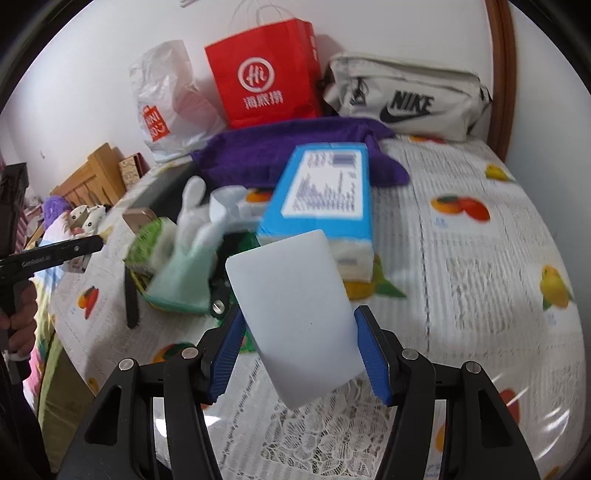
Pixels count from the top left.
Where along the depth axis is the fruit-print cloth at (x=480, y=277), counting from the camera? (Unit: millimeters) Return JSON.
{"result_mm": 165}
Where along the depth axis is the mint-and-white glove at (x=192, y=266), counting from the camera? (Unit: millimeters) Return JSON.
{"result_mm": 178}
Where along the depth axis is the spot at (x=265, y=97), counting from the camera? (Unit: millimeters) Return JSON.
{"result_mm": 418}
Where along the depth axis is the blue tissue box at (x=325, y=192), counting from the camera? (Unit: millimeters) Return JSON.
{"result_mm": 189}
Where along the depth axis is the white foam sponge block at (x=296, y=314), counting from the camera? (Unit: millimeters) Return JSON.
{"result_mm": 102}
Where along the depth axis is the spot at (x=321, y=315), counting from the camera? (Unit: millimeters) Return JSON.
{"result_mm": 104}
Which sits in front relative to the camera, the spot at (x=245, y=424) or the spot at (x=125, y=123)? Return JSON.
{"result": "spot at (x=245, y=424)"}
